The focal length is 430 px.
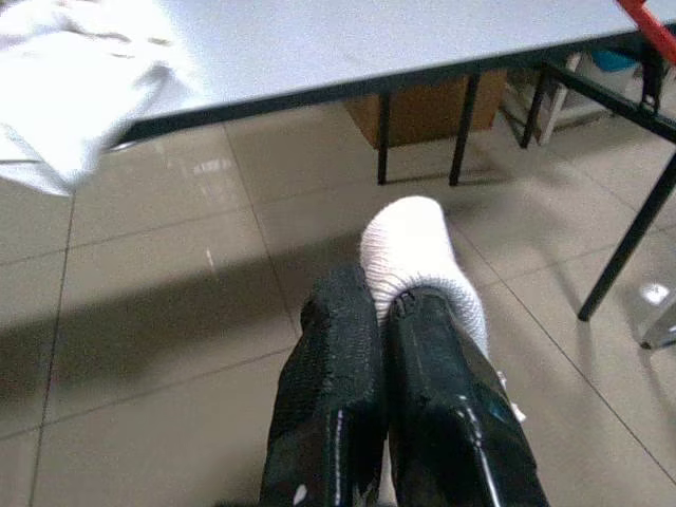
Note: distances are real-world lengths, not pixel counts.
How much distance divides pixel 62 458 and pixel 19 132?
0.821 meters

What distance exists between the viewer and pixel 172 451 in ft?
2.788

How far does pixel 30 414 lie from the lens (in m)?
0.902

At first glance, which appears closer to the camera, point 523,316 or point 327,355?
point 327,355

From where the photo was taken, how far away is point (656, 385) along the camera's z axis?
0.972 meters

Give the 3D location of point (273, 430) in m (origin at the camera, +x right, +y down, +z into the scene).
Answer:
(-0.010, 0.026, 0.064)

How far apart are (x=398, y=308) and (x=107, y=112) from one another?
29.7 cm

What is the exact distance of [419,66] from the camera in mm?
376

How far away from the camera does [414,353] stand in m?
0.066

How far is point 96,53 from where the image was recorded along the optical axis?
0.329 m

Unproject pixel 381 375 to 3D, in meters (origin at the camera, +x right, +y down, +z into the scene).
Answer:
(0.006, 0.018, 0.064)

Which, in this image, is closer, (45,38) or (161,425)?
(45,38)

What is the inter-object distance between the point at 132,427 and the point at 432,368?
3.239 feet

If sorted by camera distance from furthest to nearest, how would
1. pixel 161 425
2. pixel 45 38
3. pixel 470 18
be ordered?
pixel 161 425
pixel 470 18
pixel 45 38

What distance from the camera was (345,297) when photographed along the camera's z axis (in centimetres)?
7.6

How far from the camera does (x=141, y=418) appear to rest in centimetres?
89.5

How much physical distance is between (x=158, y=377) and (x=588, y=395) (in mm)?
950

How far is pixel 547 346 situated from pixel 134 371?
37.85 inches

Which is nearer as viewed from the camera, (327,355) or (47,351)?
(327,355)

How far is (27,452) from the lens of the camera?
85.2cm

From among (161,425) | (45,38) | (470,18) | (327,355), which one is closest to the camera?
(327,355)

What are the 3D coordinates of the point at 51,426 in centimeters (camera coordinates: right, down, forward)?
(-59.1, 34.8, 89.0)

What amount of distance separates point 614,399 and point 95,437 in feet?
3.602
